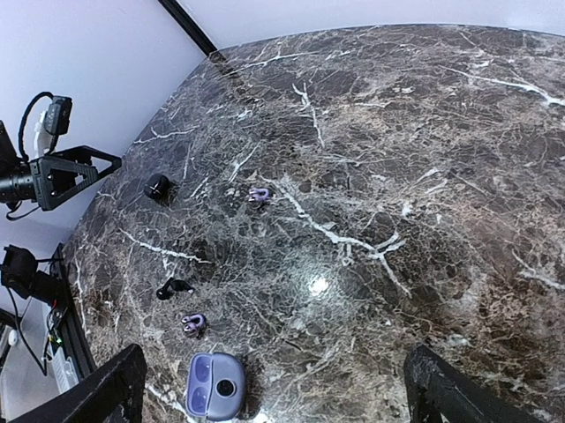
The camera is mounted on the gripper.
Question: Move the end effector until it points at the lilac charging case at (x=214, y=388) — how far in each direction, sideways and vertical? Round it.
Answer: 5 centimeters to the left and 14 centimeters down

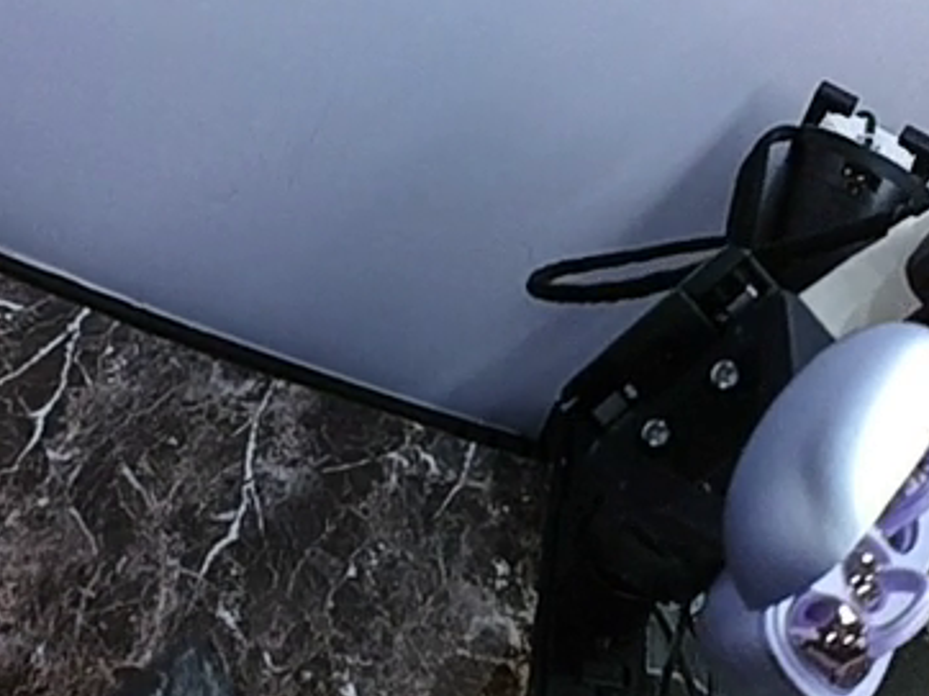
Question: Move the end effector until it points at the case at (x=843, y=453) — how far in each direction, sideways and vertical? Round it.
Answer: 3 centimeters to the right and 1 centimeter up

